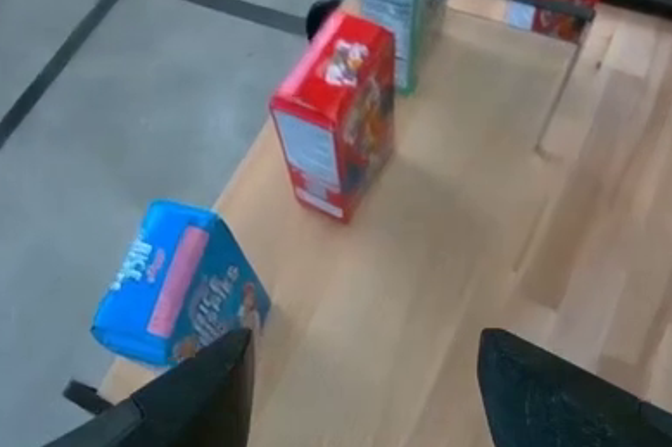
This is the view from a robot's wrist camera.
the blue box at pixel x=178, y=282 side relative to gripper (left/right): left
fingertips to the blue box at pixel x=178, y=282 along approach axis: 141 millimeters
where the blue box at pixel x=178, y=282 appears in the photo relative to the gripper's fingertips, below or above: above
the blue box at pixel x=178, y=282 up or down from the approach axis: down
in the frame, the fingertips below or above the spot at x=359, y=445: above
